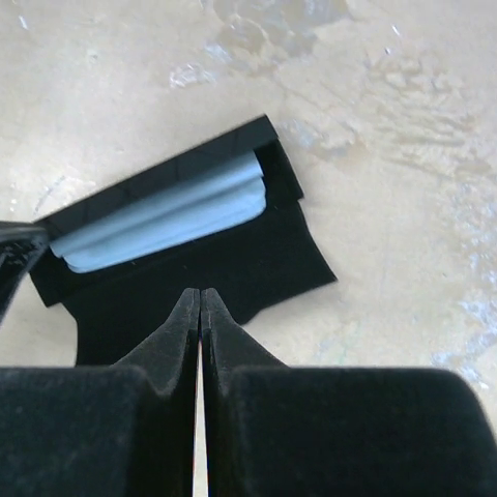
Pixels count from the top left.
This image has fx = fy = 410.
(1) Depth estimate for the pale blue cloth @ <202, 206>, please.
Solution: 24.7 centimetres
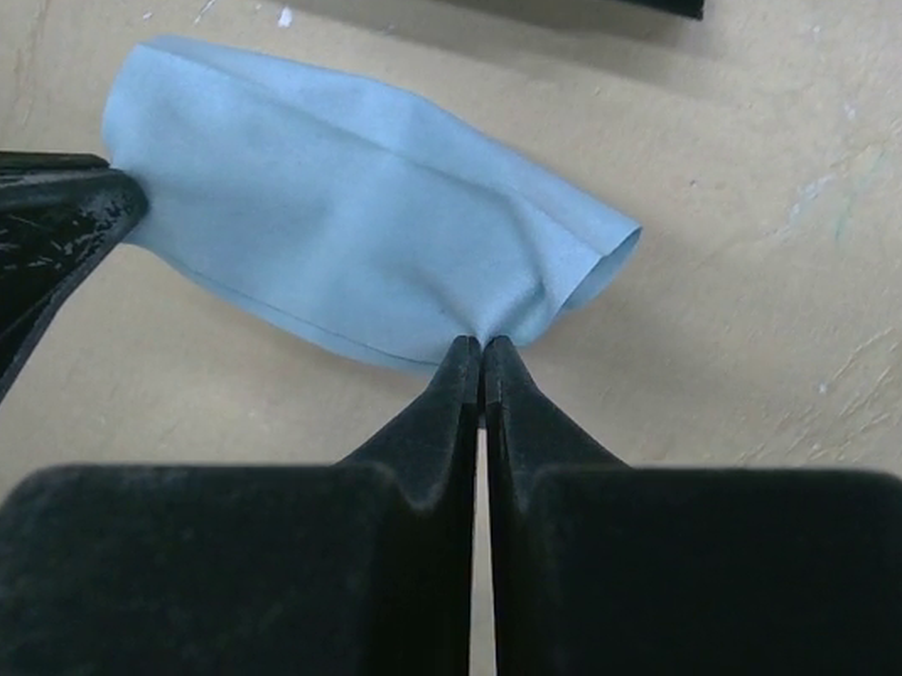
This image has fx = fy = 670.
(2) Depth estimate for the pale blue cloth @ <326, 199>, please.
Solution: 16.3 centimetres
